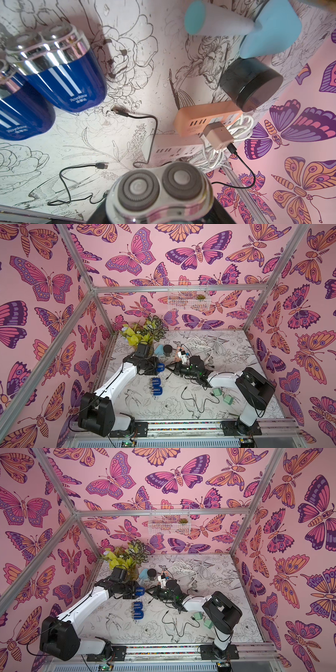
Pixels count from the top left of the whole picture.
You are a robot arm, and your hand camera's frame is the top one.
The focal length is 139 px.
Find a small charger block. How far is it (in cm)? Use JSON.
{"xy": [218, 134], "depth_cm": 27.0}
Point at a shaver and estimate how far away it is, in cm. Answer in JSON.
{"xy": [158, 192], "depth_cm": 6.6}
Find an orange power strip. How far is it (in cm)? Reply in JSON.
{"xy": [193, 119], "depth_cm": 24.9}
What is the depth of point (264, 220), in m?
0.692
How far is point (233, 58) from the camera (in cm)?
22.5
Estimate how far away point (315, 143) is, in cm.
41.0
